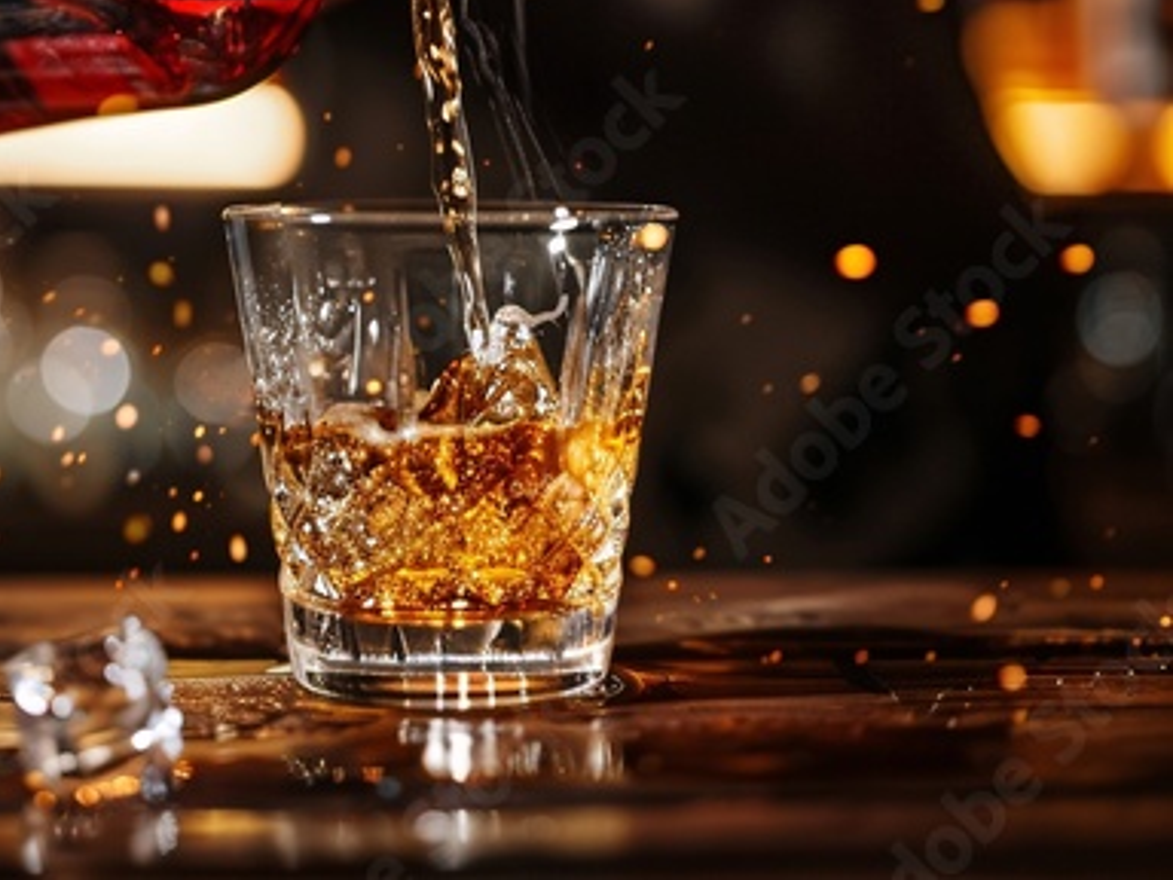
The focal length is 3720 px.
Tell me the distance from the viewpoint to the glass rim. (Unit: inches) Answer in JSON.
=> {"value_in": 30.2}
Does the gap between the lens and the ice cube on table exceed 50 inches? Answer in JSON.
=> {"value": false}
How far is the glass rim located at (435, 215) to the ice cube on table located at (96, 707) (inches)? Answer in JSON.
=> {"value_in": 5.3}
